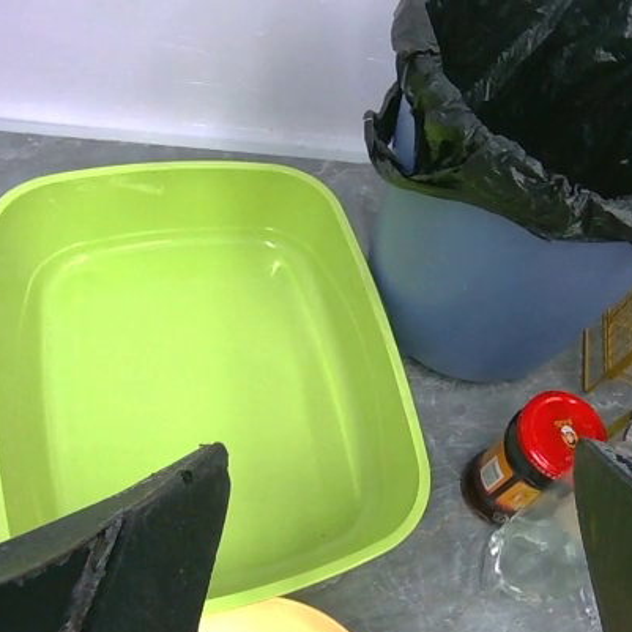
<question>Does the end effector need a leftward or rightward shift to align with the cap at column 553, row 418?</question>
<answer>Right, no doubt.</answer>
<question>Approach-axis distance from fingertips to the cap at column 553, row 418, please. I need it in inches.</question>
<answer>6.9in more.</answer>
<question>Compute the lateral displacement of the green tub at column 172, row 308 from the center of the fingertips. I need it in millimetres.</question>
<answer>For the green tub at column 172, row 308: 202mm to the left.</answer>
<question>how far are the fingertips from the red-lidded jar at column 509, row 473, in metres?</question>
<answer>Around 0.314m, I'd say.</answer>
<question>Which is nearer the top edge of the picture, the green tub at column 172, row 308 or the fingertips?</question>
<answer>The green tub at column 172, row 308 is closer to the top edge than the fingertips.</answer>
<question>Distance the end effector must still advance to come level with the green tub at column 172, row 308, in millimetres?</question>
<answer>315mm forward.</answer>
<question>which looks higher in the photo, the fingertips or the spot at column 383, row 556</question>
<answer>In the photo, the fingertips appear higher than the spot at column 383, row 556.</answer>
